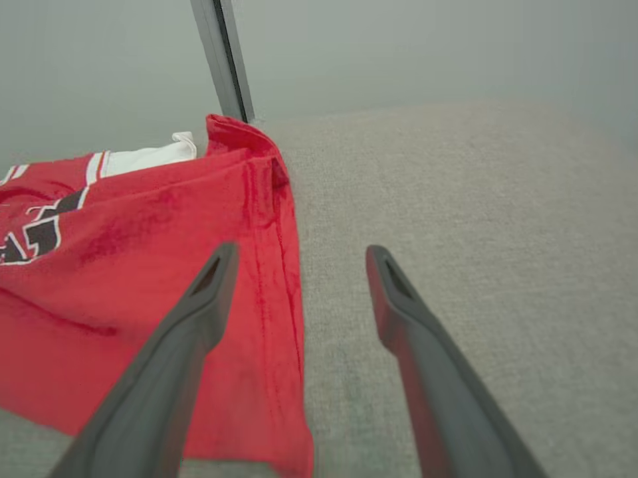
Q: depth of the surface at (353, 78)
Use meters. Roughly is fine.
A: 0.63 m
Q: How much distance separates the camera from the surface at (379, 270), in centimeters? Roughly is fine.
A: 9 cm
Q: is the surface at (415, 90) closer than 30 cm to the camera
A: No
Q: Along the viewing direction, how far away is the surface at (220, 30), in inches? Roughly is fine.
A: 22 in
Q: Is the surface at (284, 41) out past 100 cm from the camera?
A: No
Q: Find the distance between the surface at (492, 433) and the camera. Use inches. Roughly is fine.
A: 2 in
